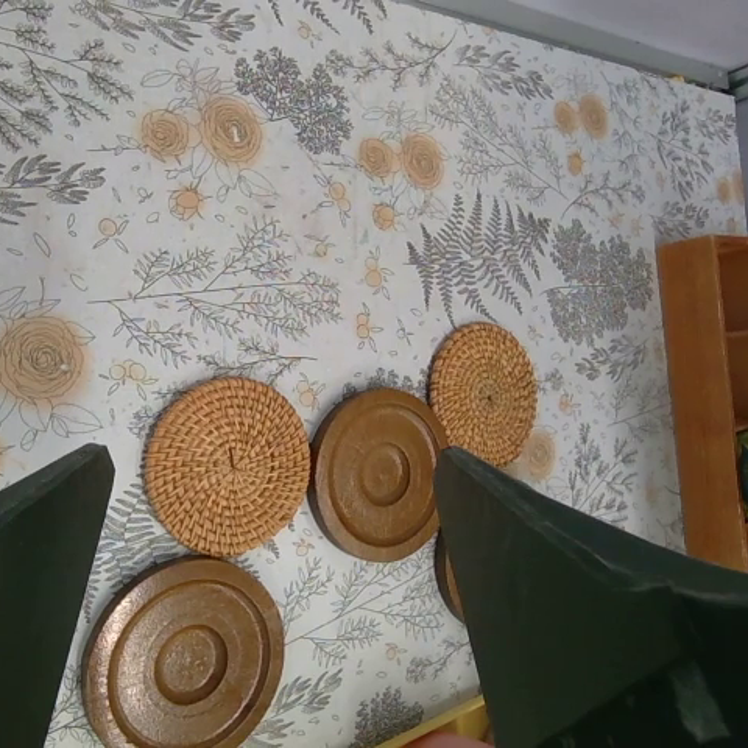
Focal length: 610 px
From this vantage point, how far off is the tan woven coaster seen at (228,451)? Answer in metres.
0.336 metres or so.
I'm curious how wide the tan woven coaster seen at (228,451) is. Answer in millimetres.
Around 97 millimetres across.
